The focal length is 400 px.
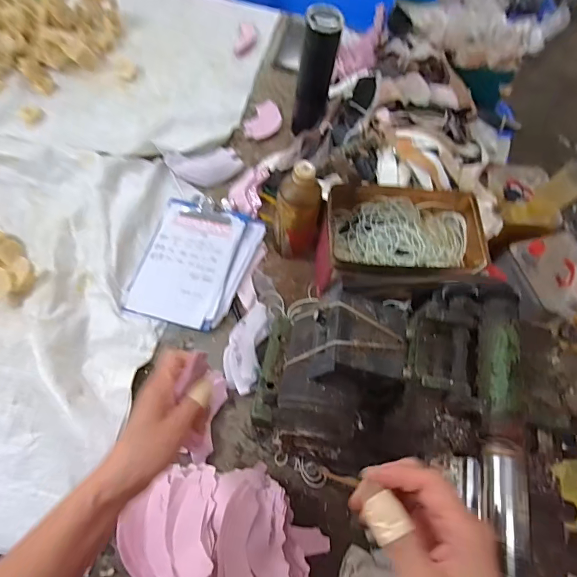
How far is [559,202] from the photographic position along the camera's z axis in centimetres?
121.9

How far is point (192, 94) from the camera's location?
2.820 ft

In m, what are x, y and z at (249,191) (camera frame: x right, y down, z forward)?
(-0.074, -0.180, 0.739)

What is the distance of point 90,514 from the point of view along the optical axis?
0.898ft

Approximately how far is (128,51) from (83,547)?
0.97m

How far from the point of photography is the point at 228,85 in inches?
34.64

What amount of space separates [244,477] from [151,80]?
2.687 ft

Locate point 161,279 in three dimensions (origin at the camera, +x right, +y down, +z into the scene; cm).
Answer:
(-21.1, -1.5, 65.3)

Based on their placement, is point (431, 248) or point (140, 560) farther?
point (431, 248)

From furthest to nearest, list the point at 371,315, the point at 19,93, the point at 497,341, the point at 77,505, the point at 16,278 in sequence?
the point at 19,93 > the point at 16,278 > the point at 371,315 > the point at 497,341 > the point at 77,505

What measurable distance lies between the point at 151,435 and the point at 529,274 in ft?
4.08

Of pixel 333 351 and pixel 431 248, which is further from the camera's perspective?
pixel 431 248

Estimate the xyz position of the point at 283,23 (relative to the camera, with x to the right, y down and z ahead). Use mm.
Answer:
(-12, -647, 986)

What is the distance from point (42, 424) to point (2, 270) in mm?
246

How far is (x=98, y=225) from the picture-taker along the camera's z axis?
0.67 metres

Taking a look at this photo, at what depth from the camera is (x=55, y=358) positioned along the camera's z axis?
547 millimetres

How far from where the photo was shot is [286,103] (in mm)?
866

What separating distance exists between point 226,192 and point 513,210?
97.1 centimetres

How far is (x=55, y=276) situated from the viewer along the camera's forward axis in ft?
2.03

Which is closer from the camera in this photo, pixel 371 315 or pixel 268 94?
pixel 371 315

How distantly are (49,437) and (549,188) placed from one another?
1.41m

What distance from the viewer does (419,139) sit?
2.414 ft

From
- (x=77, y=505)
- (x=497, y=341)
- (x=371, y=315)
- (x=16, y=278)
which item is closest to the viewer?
(x=77, y=505)
